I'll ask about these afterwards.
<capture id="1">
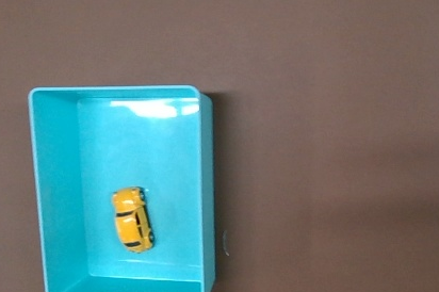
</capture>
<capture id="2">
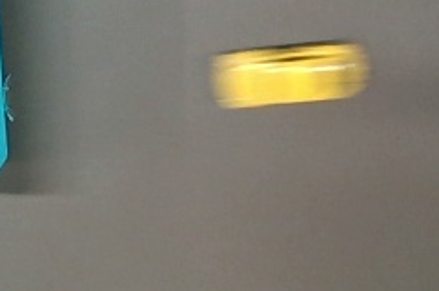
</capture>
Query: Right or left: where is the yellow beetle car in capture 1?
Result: left
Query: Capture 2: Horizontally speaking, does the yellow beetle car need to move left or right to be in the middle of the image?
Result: left
